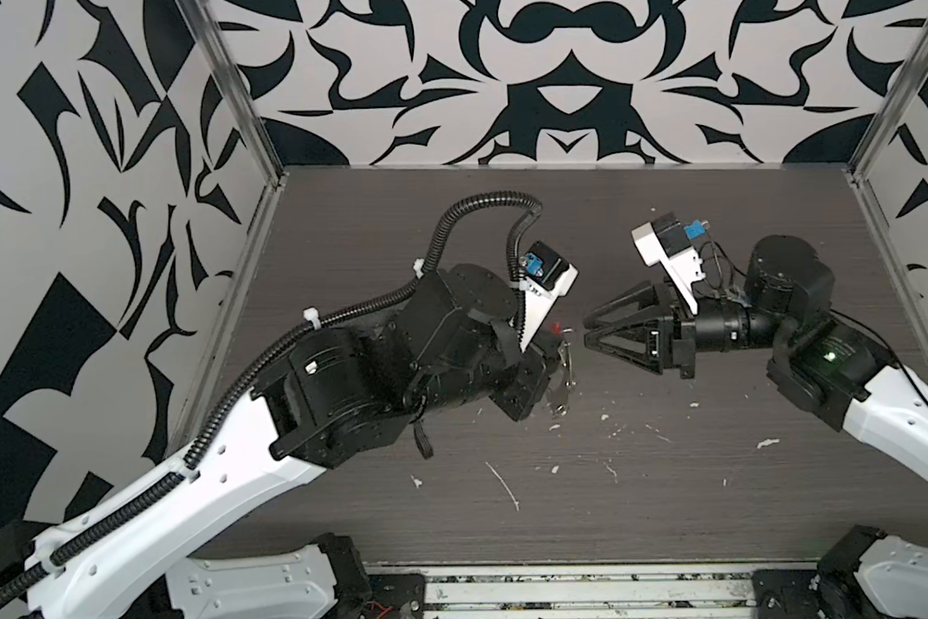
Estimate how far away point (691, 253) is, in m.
0.571
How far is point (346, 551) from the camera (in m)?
0.678
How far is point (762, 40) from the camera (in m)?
1.071
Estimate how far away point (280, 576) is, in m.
0.582
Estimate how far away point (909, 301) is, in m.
1.095
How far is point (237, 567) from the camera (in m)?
0.548
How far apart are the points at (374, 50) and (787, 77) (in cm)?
73.9
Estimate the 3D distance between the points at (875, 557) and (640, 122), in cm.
79.9
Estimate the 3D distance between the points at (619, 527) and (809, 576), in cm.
23.7
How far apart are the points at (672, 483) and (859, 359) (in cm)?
39.8
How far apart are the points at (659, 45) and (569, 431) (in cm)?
65.7
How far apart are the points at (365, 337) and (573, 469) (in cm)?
50.0
